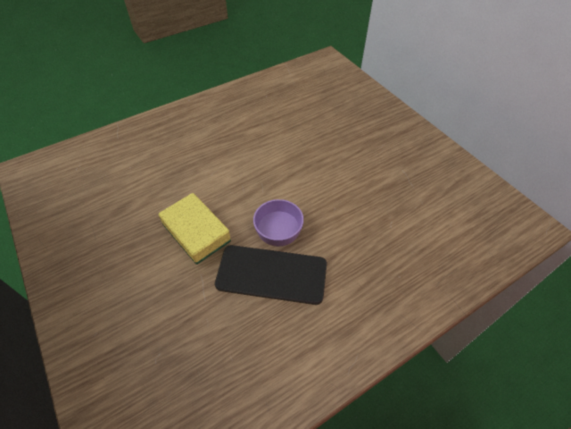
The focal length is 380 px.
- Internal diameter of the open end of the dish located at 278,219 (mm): 72
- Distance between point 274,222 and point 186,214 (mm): 135
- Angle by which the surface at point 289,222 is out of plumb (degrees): 90
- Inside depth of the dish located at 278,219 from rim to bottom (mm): 23
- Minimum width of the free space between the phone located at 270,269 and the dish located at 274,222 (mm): 9
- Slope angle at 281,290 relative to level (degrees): 0
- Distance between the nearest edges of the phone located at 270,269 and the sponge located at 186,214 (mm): 6
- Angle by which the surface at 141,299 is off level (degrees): 0
